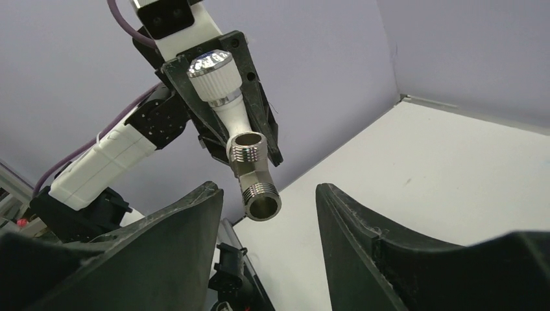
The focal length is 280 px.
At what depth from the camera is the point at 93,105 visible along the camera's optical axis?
24.39 inches

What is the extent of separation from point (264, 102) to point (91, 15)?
0.52m

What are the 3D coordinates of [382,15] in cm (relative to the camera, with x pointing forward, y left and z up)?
(83.8, -33.1, 41.8)

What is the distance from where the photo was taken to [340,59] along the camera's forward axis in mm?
842

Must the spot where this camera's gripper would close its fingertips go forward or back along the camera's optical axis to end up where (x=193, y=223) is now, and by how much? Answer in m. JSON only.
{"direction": "back", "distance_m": 0.046}

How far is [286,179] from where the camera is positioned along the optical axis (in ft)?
3.02

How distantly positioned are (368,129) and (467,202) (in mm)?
398

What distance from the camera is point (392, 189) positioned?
0.68 metres

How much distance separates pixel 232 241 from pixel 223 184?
0.16 metres

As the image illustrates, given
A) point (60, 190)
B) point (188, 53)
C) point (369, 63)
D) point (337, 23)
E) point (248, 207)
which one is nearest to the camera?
point (248, 207)

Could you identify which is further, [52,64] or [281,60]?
[281,60]

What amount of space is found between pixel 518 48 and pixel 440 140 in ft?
0.82

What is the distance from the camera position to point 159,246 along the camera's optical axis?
0.239 feet

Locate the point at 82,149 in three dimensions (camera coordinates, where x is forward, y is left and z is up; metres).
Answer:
(0.393, 0.270, 0.007)

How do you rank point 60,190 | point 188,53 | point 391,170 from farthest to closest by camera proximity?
point 391,170, point 60,190, point 188,53

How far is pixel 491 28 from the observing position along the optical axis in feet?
2.00

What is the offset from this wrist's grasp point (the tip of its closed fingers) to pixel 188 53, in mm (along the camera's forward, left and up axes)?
(102, 74, 109)

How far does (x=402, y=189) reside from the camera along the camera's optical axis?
2.190ft

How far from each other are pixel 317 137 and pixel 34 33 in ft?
2.42

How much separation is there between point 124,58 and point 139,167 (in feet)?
0.88

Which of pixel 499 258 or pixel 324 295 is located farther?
pixel 324 295

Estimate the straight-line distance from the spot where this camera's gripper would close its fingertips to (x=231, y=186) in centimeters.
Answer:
70.7

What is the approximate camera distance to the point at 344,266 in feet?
0.33

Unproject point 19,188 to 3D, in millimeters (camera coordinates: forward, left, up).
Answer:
(589, 539, -72)

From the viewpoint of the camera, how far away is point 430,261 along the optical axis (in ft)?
0.15

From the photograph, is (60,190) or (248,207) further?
(60,190)

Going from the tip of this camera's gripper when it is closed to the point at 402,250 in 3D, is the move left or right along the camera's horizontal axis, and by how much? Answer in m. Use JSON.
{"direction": "right", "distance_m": 0.031}
